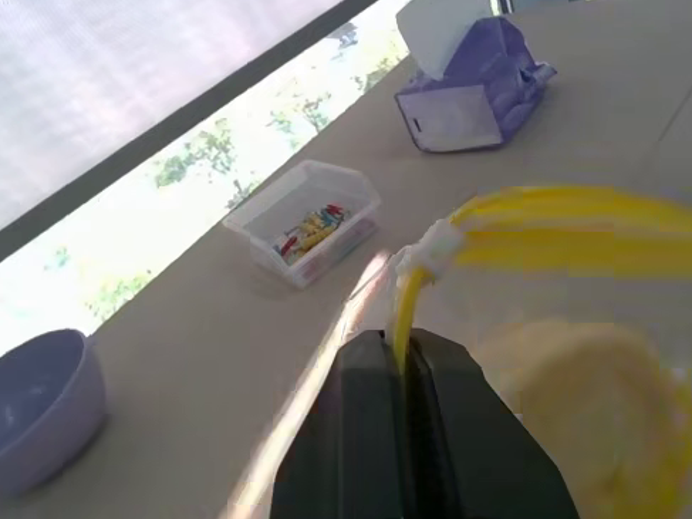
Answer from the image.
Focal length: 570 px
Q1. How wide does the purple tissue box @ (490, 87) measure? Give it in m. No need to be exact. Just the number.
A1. 0.08

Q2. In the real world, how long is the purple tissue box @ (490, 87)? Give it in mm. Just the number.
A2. 126

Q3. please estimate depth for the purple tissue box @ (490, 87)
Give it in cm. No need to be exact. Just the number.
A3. 45

